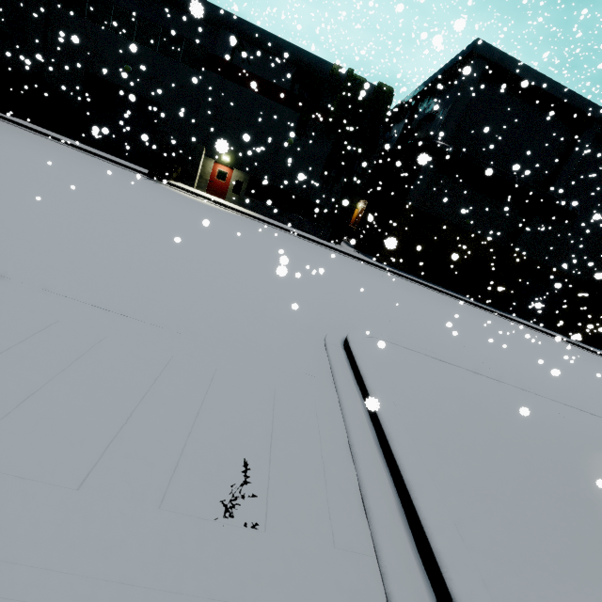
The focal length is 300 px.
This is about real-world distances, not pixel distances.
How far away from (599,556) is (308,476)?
3.15 m

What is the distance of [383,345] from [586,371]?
17323mm

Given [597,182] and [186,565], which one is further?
[597,182]

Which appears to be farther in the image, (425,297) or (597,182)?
(597,182)

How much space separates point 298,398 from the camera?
4.08 meters

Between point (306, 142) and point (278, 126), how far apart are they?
218cm

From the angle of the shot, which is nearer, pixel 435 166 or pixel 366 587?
pixel 366 587

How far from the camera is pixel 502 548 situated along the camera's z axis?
2738 mm

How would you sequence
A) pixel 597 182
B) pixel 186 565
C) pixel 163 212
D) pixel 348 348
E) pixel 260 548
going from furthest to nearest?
pixel 597 182
pixel 163 212
pixel 348 348
pixel 260 548
pixel 186 565

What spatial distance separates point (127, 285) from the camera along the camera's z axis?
204 inches

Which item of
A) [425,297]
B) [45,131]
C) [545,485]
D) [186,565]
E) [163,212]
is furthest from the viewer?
[45,131]

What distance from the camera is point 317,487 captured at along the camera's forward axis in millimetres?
2902

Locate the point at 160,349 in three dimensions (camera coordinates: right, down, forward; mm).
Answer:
(-1838, 633, 3934)

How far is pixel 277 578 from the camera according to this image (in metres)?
2.10

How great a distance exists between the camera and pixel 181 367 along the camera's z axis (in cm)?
375

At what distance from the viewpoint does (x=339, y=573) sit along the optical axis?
2.28 metres

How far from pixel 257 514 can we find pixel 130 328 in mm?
2892

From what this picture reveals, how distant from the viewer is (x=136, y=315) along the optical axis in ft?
14.6

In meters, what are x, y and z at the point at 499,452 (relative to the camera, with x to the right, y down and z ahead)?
(2.79, 2.14, 4.25)

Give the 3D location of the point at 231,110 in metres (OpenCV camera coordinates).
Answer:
(-4.78, -13.17, 20.81)

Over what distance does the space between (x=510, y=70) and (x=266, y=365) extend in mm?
27041

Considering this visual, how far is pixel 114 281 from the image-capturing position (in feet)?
16.8

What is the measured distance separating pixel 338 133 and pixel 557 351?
20.2 m
